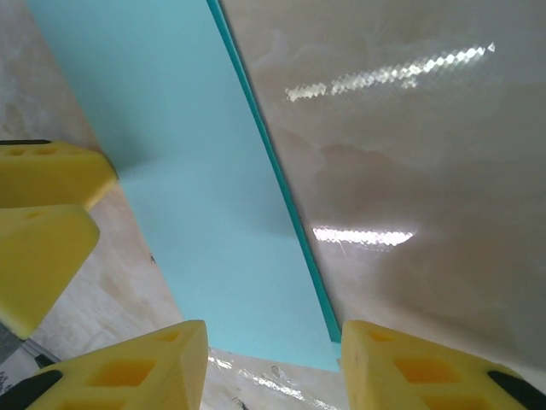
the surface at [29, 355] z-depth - 19.6 inches.
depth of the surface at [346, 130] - 3.4 inches.
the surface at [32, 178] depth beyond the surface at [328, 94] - 2.0 inches.
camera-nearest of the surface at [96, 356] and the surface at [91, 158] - The surface at [96, 356].
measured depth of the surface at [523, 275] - 3.0 inches.
